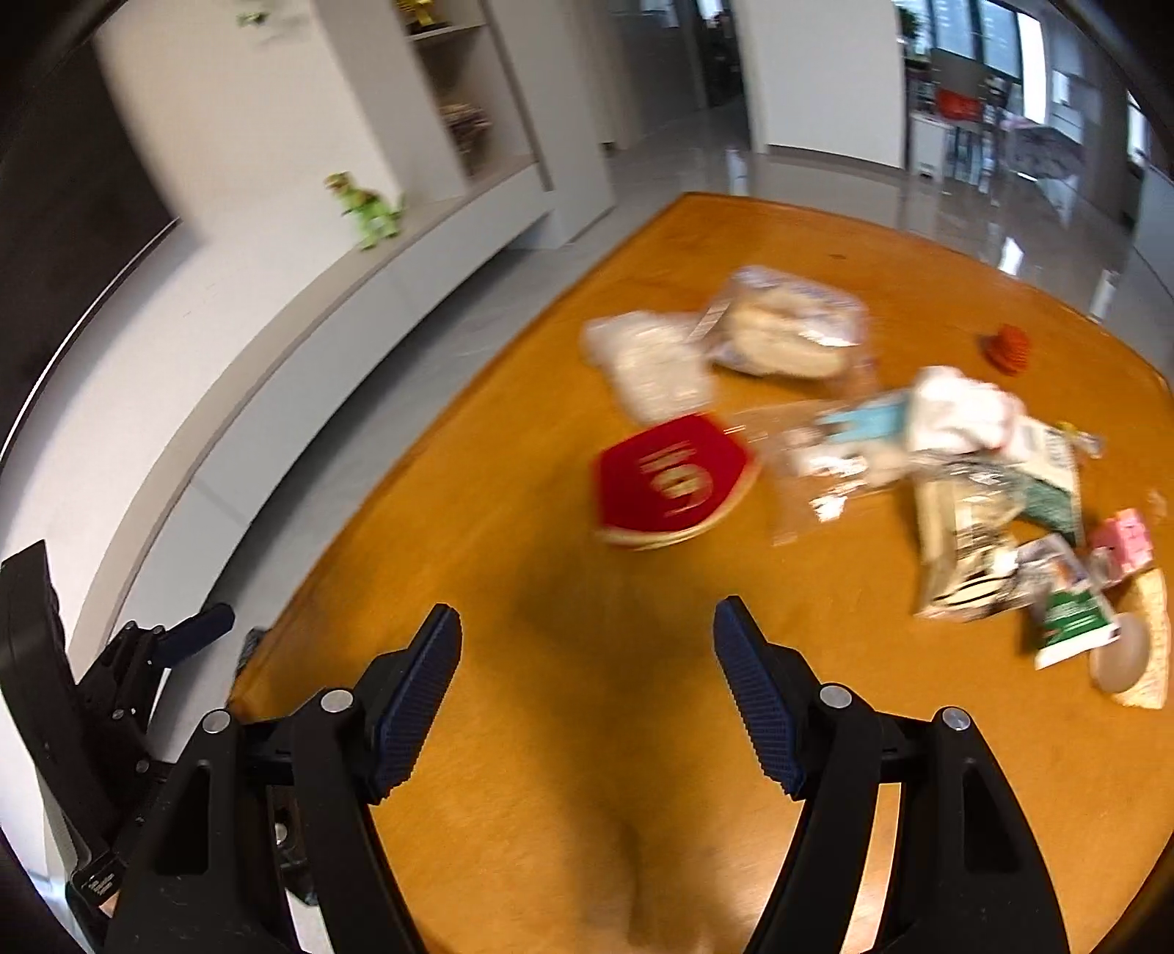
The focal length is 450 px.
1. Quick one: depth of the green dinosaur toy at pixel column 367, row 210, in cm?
88 centimeters
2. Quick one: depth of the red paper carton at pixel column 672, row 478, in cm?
23 centimeters
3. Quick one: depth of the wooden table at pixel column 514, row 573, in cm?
26 centimeters
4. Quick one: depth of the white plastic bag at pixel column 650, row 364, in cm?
28 centimeters
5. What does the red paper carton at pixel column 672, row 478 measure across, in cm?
6 centimeters
